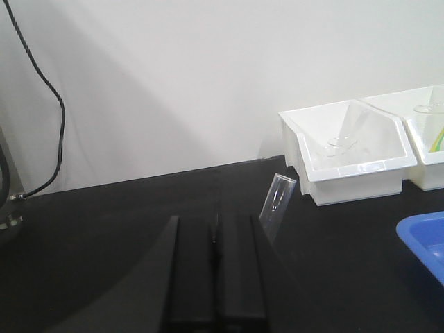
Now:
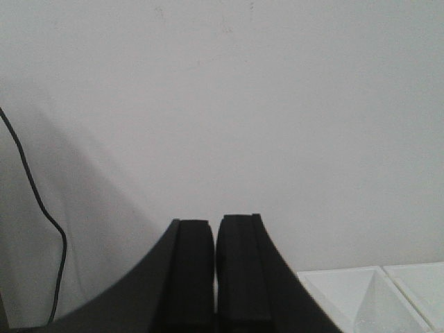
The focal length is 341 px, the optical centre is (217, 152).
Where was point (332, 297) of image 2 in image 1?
[312, 131]
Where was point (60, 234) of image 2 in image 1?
[59, 102]
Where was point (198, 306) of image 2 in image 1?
on the gripper
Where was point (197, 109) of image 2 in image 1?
out of view
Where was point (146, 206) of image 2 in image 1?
[134, 66]
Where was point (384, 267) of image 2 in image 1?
[360, 99]
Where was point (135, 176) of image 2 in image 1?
[120, 36]
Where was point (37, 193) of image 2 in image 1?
[29, 53]
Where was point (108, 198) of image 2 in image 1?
[97, 61]
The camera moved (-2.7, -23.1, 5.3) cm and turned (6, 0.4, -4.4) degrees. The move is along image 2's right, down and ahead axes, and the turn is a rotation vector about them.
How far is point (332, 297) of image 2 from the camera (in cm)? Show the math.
In image 1: (312, 131)
Lens distortion: small
With the camera's turn undone = (312, 131) rotated by (-6, -0.4, 4.4) degrees = (309, 174)
Shift in y = 174 − 297 = -123 px
Pixels from centre = 174 − 152 = 22 px
Depth = (focal length × move down − pixels from centre × move ahead) ÷ shift = (341 × (-23.1) − 22 × 5.3) ÷ (-123) = (-7877.1 − 116.6) ÷ (-123) = -7993.7 ÷ (-123) = 65.0 cm
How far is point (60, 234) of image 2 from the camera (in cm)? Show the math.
In image 1: (59, 102)
Lens distortion: small
With the camera's turn undone = (59, 102) rotated by (-6, -0.4, 4.4) degrees = (61, 126)
Shift in y = 126 − 234 = -108 px
Pixels from centre = 126 − 152 = -26 px
Depth = (focal length × move down − pixels from centre × move ahead) ÷ shift = (341 × (-23.1) − (-26) × 5.3) ÷ (-108) = (-7877.1 − (-137.8)) ÷ (-108) = -7739.3 ÷ (-108) = 71.7 cm
